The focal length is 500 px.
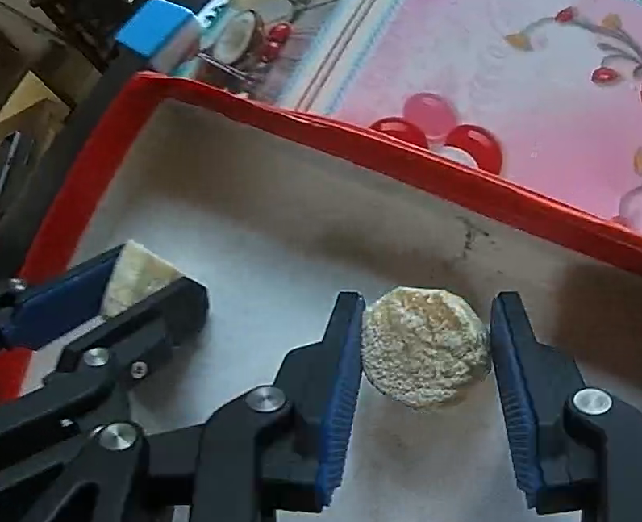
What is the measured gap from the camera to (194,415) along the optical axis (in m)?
0.15

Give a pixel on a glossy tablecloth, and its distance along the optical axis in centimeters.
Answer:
[593, 40], 13.5 centimeters

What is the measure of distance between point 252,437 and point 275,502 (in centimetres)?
1.2

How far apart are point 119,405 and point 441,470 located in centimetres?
8.4

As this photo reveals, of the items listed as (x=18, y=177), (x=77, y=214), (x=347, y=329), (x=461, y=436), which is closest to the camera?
(x=347, y=329)

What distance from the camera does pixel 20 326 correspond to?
0.13 metres

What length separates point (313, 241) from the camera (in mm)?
158

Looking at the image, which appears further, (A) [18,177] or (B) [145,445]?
(A) [18,177]

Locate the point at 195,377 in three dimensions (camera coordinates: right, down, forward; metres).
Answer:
(-0.042, 0.039, 0.159)

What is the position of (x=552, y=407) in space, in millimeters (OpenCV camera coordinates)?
(39, 27, 78)

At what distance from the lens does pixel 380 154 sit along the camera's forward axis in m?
0.13

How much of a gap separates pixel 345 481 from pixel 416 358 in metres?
0.05

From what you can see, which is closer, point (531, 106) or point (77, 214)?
point (531, 106)

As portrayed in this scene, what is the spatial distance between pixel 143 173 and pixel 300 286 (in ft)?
0.27

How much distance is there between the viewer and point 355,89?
0.534 ft

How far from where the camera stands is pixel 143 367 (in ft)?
0.41

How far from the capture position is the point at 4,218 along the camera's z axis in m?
0.26

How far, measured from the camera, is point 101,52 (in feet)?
4.64
